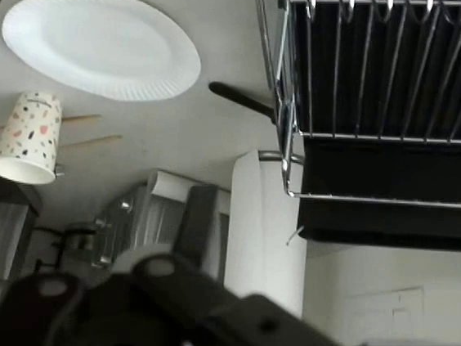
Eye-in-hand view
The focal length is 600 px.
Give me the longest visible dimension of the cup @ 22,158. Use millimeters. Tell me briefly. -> The length of the cup @ 22,158 is about 127 mm.
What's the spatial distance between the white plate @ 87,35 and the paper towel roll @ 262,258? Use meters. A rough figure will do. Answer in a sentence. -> The white plate @ 87,35 and the paper towel roll @ 262,258 sit about 0.40 m from each other.
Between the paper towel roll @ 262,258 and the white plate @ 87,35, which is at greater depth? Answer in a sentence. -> Comparing the white plate @ 87,35 and the paper towel roll @ 262,258, the more distant object is the paper towel roll.
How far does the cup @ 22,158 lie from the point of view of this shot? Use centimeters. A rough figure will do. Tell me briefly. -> From the lens, the cup @ 22,158 is about 78 cm away.
